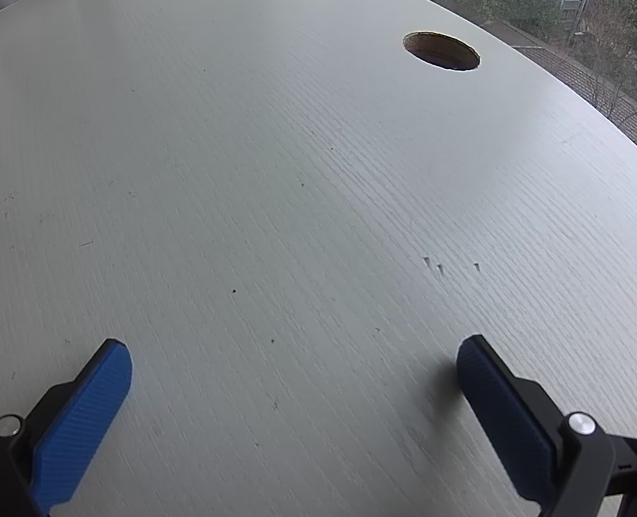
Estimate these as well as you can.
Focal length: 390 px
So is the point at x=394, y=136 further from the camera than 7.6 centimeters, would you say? Yes.
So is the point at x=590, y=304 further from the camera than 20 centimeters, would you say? No.
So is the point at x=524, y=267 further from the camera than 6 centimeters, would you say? Yes.
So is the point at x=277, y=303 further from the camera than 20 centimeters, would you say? No.
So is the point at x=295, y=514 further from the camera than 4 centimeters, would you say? Yes.
